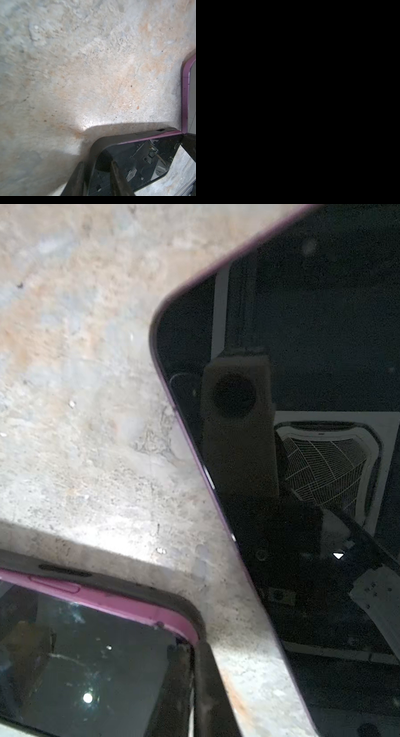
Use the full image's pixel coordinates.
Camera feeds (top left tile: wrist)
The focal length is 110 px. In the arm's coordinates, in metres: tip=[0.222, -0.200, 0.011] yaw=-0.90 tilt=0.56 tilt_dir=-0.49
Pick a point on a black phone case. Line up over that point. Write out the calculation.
Black phone case: at (140, 136)
Going straight down, the gripper lands at: (95, 167)
Gap right in the picture ≈ 0.052 m
Gap up in the picture ≈ 0.015 m
Picture right, in the arm's axes = (cos(yaw), sin(yaw)) = (cos(-0.90), sin(-0.90)) = (0.622, -0.783)
Picture up, in the arm's axes = (-sin(yaw), cos(yaw)) = (0.783, 0.622)
Move = gap right · picture right + gap up · picture up = 0.052 · (0.622, -0.783) + 0.015 · (0.783, 0.622) = (0.044, -0.031) m
Target = tip + move = (0.222, -0.200) + (0.044, -0.031) = (0.266, -0.231) m
Distance to move = √(0.044² + (-0.031)²) = 0.054 m
Lined up to begin with (within 0.02 m)? 0.054 ≥ 0.02, so no
